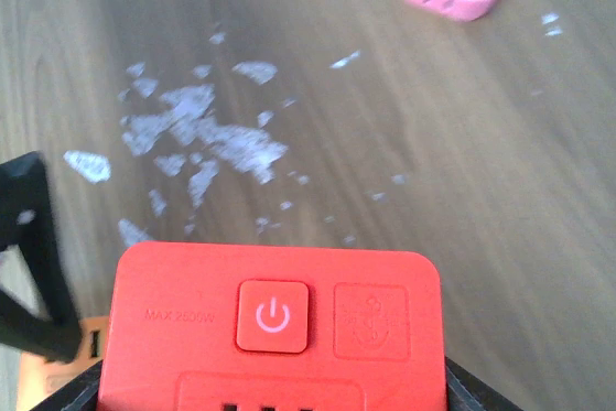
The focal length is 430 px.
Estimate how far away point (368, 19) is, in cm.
27.1
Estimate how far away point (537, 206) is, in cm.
21.7
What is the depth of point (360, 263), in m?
0.077
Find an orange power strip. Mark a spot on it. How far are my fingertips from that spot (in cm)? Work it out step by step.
Where the fingertips would meet: pixel (267, 379), depth ≈ 9.6 cm
Orange power strip: pixel (267, 369), depth ≈ 7.2 cm
Forward = object depth − fingertip depth = 7.2 − 9.6 = -2.4 cm
Right of the fingertips ≈ 0.0 cm
Down from the fingertips ≈ -1.0 cm
Straight-line distance = √(forward² + right² + down²) = √((-2.4)² + 0.0² + (-1.0)²) = 2.6 cm
